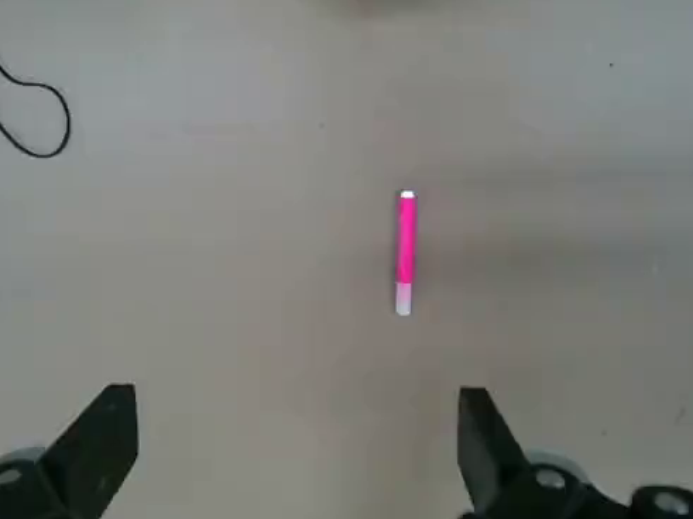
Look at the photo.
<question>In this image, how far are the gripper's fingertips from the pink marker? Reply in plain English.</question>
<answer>Straight-line range from the fingertips to the pink marker: 0.431 m.</answer>
